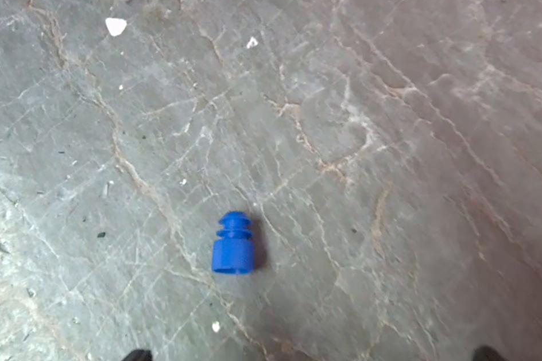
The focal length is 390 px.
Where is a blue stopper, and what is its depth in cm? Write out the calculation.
Location: (233, 251)
Endpoints: (233, 211), (233, 274)
Size in pixels = 274 - 211 = 63 px
Real size ≈ 2.2 cm
Distance from the camera = focal length · real size / size in pixels = 390 · 2.2 / 63 = 13.6 cm
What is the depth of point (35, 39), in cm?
16.4
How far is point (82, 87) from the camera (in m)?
0.161
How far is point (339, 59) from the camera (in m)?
0.183
